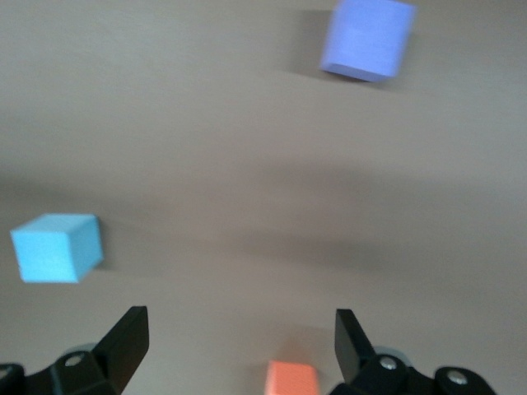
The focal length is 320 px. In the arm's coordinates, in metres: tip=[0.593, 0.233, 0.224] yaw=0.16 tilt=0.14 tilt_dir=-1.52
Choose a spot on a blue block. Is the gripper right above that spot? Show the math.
Blue block: at (58, 246)
Where the gripper would land: (257, 200)
Error right in the image: about -0.217 m
Error up in the image: about -0.035 m
Image right, in the arm's axes = (cos(yaw), sin(yaw)) = (cos(0.16), sin(0.16)) = (0.987, 0.159)
Image up, in the arm's axes = (-sin(yaw), cos(yaw)) = (-0.159, 0.987)
Move = error right * image right + error up * image up = -0.217 * (0.987, 0.159) + (-0.035) * (-0.159, 0.987) = (-0.209, -0.069) m
New position = tip + move = (0.593, 0.233) + (-0.209, -0.069) = (0.384, 0.164) m
Distance to move = sqrt((-0.209)^2 + (-0.069)^2) = 0.220 m
Lined up (within 0.02 m)? 0.220 >= 0.02, so no
